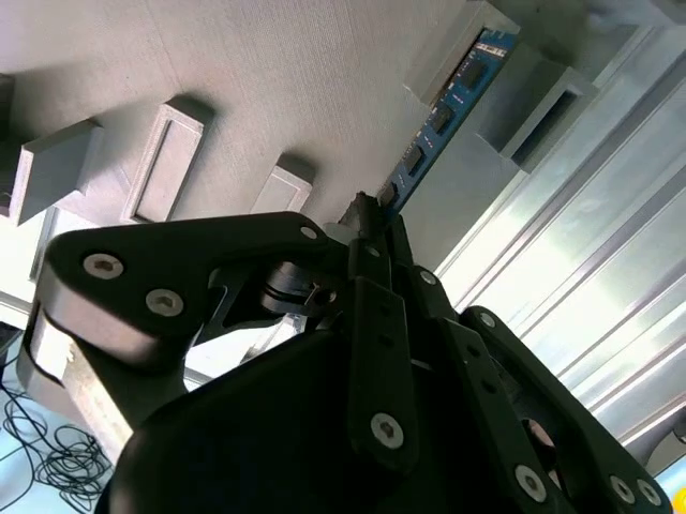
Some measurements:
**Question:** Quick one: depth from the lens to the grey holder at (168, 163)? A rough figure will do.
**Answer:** 17 cm

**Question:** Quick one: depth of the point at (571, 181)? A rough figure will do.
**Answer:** 19 cm

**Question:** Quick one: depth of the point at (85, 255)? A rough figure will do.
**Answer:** 8 cm

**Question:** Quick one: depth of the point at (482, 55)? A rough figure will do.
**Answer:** 13 cm

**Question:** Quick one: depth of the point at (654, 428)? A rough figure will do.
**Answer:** 27 cm

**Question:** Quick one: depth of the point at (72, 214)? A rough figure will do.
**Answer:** 20 cm

